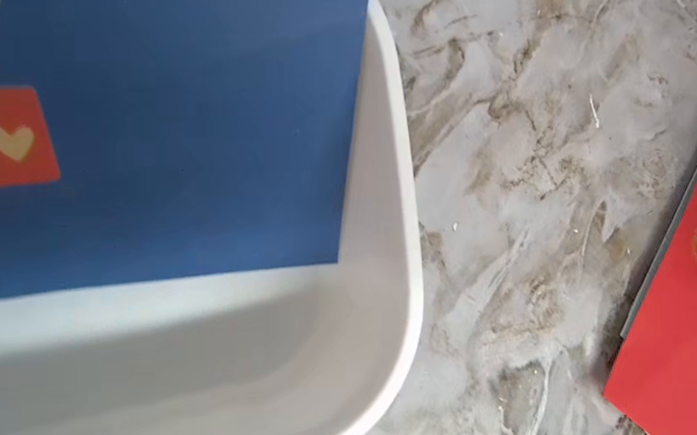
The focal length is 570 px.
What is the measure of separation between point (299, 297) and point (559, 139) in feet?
0.530

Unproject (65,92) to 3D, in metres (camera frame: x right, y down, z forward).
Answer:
(-0.074, -0.031, 0.175)

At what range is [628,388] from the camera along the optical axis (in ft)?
0.938

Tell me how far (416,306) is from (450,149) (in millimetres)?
104

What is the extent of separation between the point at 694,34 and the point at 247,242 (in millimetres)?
314

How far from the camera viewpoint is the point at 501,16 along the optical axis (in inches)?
11.53

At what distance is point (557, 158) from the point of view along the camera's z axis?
0.298 metres

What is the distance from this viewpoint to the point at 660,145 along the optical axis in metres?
0.326

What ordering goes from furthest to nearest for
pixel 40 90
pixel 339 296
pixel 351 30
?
pixel 339 296, pixel 351 30, pixel 40 90

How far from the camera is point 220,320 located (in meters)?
0.236

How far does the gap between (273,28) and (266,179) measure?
0.046 metres

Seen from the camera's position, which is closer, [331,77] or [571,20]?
[331,77]

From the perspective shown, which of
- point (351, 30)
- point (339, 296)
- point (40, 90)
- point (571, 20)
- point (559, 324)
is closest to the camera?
point (40, 90)

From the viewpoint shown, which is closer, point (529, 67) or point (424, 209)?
point (424, 209)

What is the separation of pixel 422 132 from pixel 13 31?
0.160m

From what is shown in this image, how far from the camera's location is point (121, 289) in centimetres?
22.6

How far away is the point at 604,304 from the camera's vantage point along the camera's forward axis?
0.301 m

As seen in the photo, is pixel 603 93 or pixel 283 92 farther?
pixel 603 93

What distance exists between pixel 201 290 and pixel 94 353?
0.134ft

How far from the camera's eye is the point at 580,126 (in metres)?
0.305

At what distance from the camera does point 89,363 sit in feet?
0.725

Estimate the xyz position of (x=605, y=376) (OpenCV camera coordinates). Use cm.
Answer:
(14.6, 8.4, 29.7)

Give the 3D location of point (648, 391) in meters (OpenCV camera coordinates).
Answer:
(0.169, 0.091, 0.291)
